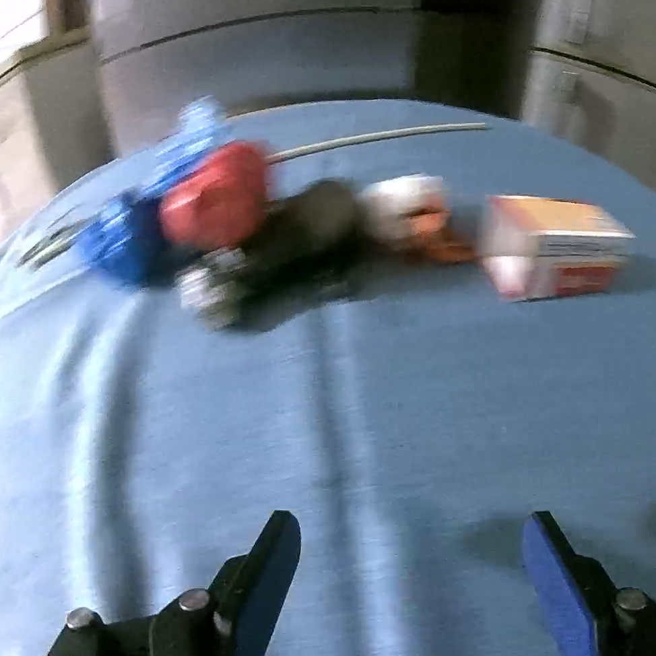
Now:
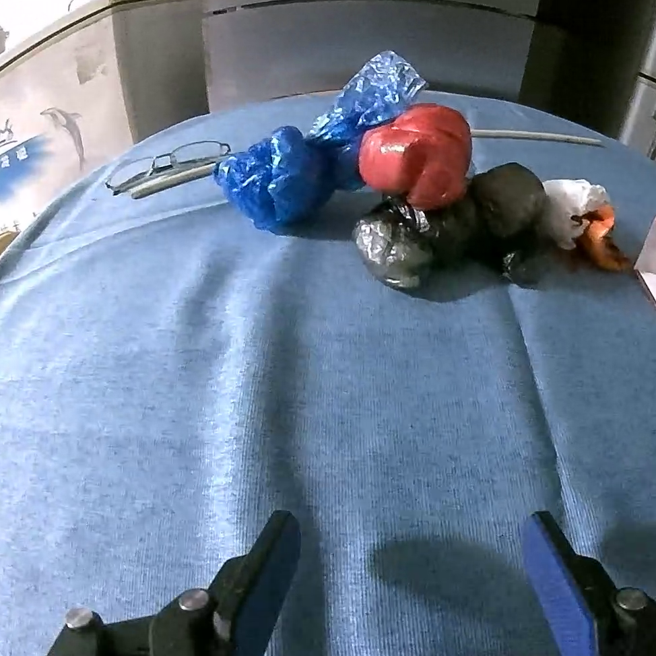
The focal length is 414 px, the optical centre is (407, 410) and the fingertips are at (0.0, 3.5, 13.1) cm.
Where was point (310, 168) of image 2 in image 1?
[148, 225]
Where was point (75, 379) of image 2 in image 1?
out of view
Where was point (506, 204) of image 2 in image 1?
[315, 222]
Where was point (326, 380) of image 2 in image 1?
[153, 427]
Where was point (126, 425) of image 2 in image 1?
[20, 484]
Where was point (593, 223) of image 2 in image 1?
[424, 218]
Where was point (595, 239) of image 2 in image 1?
[430, 234]
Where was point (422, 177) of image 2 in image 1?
[210, 221]
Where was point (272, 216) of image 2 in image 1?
[123, 277]
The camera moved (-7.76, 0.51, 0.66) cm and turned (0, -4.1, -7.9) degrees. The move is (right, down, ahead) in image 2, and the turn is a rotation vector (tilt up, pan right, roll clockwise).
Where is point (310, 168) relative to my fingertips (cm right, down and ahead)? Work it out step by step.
Match in image 1: (148, 225)
Lens distortion: too large to triangulate
Depth by eye ≈ 20.4 cm
Right of the camera ≈ -5.6 cm
Down from the camera ≈ -13.9 cm
Offset = (right, down, depth) − fingertips = (-5.6, -13.9, 20.4) − (0.0, 3.5, 13.1) = (-5.6, -17.4, 7.3) cm
Between the fingers? no
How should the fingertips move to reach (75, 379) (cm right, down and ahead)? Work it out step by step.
Match in image 1: out of view, so can't triangulate
Depth by eye ≈ 16.7 cm
Right of the camera ≈ -17.7 cm
Down from the camera ≈ -1.6 cm
Offset = (right, down, depth) − fingertips = (-17.7, -1.6, 16.7) − (0.0, 3.5, 13.1) = (-17.7, -5.1, 3.6) cm
Between the fingers? no
